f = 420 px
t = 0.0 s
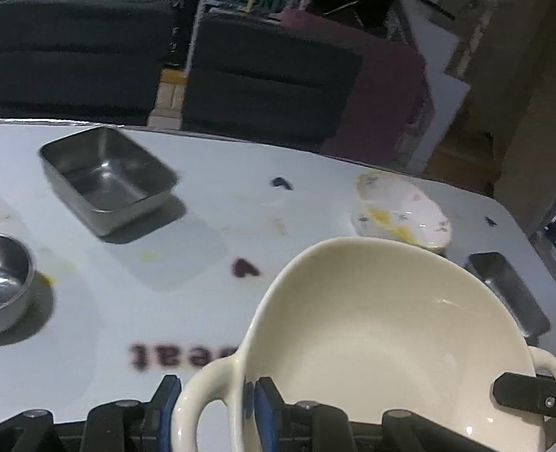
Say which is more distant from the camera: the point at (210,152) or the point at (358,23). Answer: the point at (358,23)
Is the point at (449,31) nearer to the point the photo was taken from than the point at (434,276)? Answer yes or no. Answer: no
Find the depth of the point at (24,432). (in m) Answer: 0.073 m
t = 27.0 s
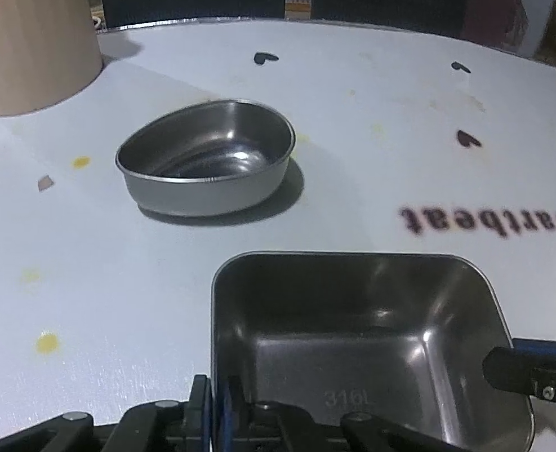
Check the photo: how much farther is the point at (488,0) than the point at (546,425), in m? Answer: 1.410 m
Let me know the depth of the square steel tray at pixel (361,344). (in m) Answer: 0.225 m
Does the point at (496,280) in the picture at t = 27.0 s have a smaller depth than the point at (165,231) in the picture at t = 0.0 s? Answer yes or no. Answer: yes
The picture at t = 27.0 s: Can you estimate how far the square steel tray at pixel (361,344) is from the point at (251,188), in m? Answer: 0.114 m
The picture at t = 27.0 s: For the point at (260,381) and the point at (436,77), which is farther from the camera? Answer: the point at (436,77)
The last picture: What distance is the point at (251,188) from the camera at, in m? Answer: 0.259 m
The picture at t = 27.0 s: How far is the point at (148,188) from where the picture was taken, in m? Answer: 0.249 m
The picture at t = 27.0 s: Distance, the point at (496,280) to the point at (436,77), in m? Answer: 0.282 m
